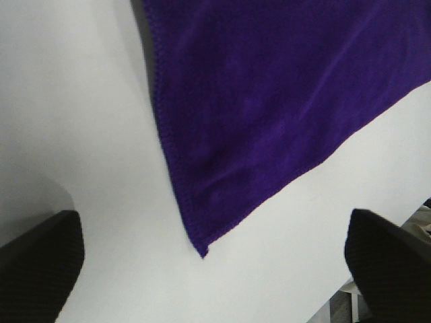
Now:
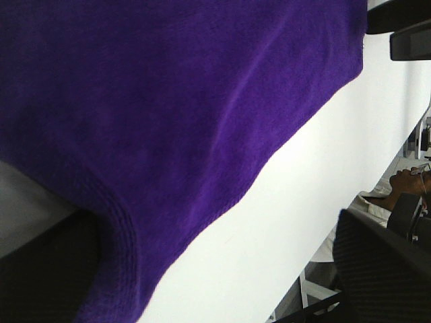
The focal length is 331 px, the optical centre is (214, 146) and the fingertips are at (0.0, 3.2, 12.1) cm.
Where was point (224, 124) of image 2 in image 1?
[316, 95]
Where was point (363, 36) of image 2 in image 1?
out of view
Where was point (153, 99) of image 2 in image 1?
[270, 61]
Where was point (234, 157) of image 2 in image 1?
[322, 124]
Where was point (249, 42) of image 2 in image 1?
[341, 30]
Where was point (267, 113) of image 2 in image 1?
[351, 94]
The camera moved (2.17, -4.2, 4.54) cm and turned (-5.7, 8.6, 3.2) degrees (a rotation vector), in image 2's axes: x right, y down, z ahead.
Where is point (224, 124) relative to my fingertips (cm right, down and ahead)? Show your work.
Same point in image 1: (316, 95)
Lens distortion: small
Corrected for the turn = (316, 95) rotated by (5.7, -8.6, -3.2) degrees = (261, 59)
Disparity in y = 59 − 124 = -65 px
Pixels from centre = 59 − 146 = -87 px
Depth = (focal length × move down − pixels from centre × move ahead) / disparity = (331 × (-4.2) − (-87) × 4.54) / (-65) = (-1390.2 − (-394.98)) / (-65) = -995.22 / (-65) = 15.3 cm
Right of the camera = (x − centre x) × depth / focal length = (224 − 214) × 15.3 / 331 = 0.5 cm
Down from the camera = (y − centre y) × depth / focal length = (124 − 146) × 15.3 / 331 = -1.0 cm
Offset = (right, down, depth) − fingertips = (0.5, -1.0, 15.3) − (0.0, 3.2, 12.1) = (0.5, -4.2, 3.2) cm
Between the fingers? no
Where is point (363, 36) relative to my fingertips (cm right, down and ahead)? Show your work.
Same point in image 1: out of view, so can't triangulate
Estimated depth ≈ 29.1 cm
Right of the camera ≈ 12.9 cm
Down from the camera ≈ -9.6 cm
Offset = (right, down, depth) − fingertips = (12.9, -9.6, 29.1) − (0.0, 3.2, 12.1) = (12.9, -12.8, 17.0) cm
Between the fingers? no
